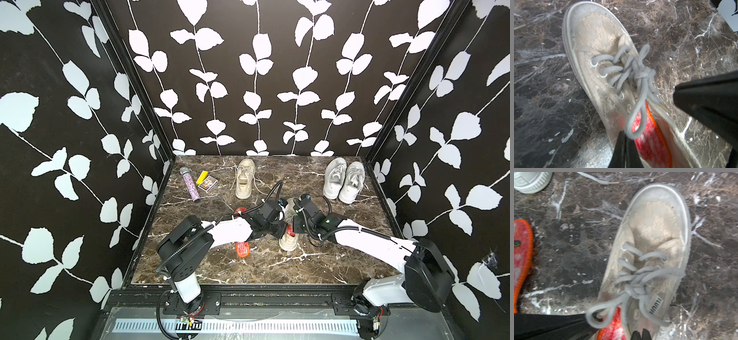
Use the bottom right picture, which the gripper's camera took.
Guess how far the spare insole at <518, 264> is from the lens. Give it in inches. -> The camera sees the spare insole at <518, 264> at a depth of 9.1 in.
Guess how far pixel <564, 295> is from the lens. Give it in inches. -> The camera sees pixel <564, 295> at a depth of 8.5 in.
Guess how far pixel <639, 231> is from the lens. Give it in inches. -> The camera sees pixel <639, 231> at a depth of 6.3 in.
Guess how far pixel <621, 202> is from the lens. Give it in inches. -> The camera sees pixel <621, 202> at a depth of 8.6 in.
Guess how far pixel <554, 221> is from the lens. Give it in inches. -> The camera sees pixel <554, 221> at a depth of 9.7 in.
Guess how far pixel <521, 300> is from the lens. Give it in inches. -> The camera sees pixel <521, 300> at a depth of 9.3 in.
